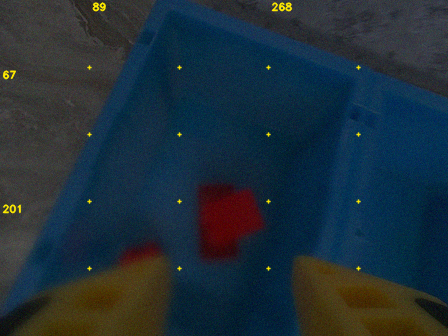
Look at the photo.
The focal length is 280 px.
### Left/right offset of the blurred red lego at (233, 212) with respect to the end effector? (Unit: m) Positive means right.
+0.002

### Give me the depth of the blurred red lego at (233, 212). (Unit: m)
0.207

